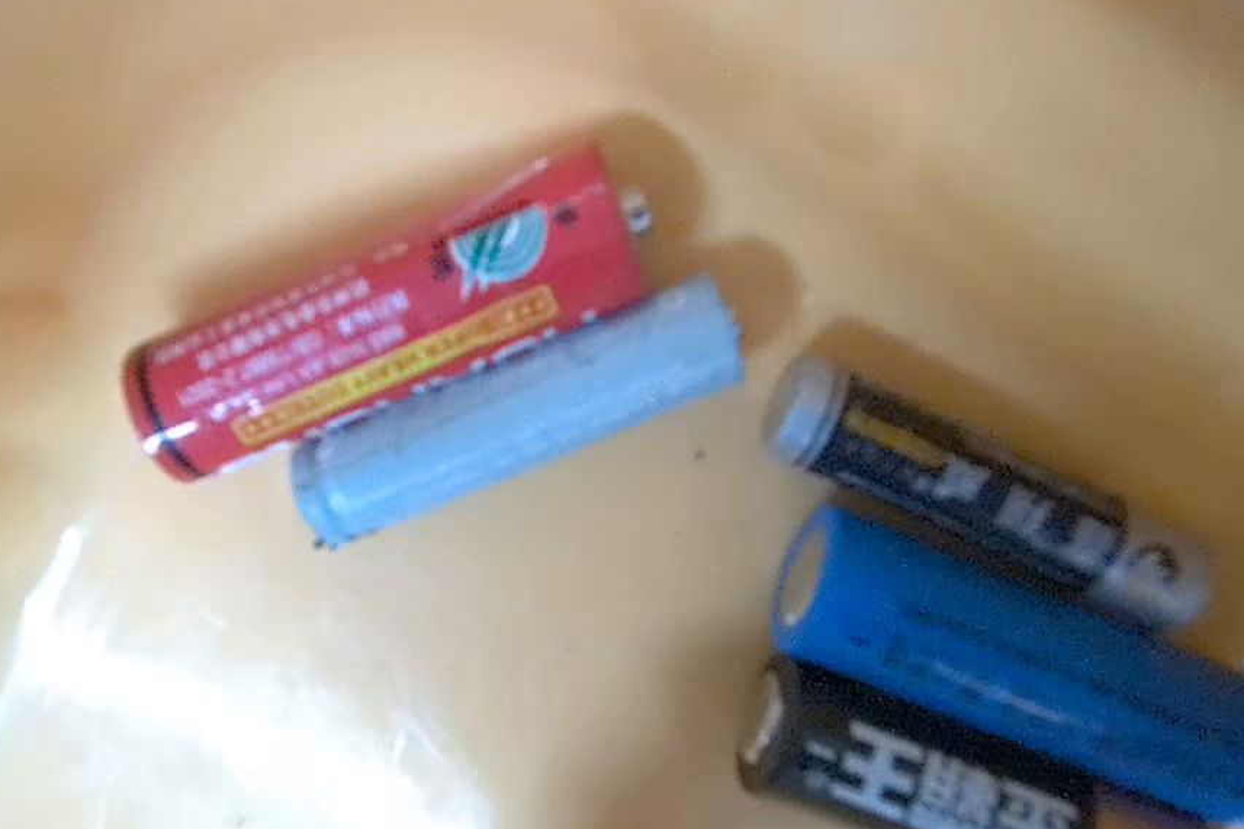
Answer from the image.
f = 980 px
Input: What size is the red battery at pixel x=504, y=275 along its longest edge?
A: 9.1 centimetres
B: 4.8 centimetres
C: 2.6 centimetres
Output: B
Input: For the log: distance between the red battery at pixel x=504, y=275 and the bright blue cylindrical battery at pixel x=890, y=613?
A: 1.8 centimetres
B: 1.2 centimetres
C: 4.4 centimetres
D: 2.8 centimetres
Output: C
Input: How far is the red battery at pixel x=504, y=275 from where the picture was taken?
A: 4.1 centimetres
B: 8.3 centimetres
C: 16.8 centimetres
Output: B
